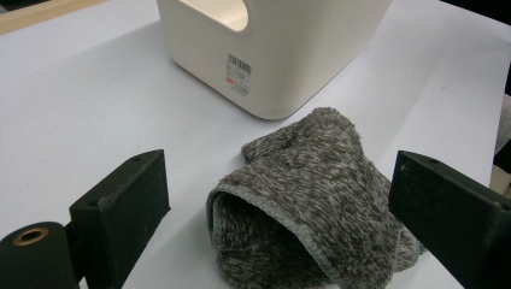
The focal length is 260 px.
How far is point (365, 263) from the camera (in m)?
0.12
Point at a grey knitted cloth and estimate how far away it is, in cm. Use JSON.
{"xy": [307, 231], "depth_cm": 11.3}
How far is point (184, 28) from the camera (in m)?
0.24
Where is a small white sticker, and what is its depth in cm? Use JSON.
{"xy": [239, 71], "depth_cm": 22.4}
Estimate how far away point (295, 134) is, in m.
0.19
